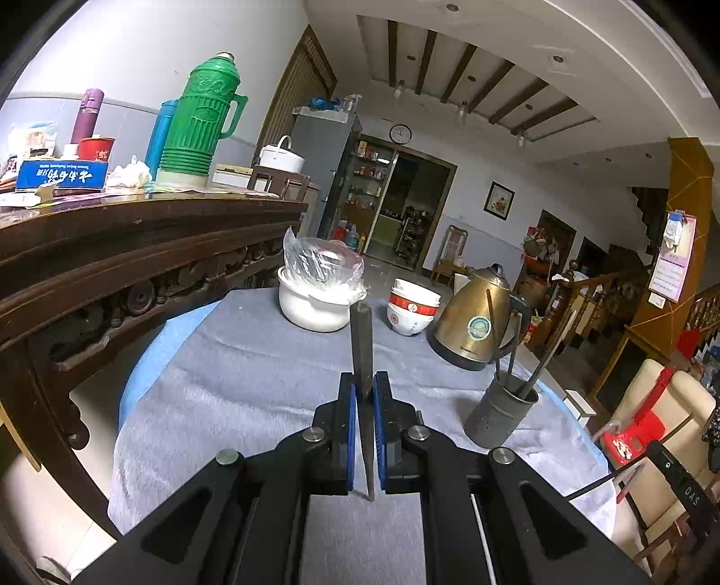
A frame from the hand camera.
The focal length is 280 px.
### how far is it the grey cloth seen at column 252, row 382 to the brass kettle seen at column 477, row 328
44.2 cm

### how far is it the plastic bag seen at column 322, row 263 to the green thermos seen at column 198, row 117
41.3 cm

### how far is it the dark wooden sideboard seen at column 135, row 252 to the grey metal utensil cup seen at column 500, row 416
53.9 cm

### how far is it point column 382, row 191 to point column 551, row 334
348.0 cm

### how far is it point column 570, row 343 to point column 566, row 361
45.8 cm

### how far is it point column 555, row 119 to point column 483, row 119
128.8 cm

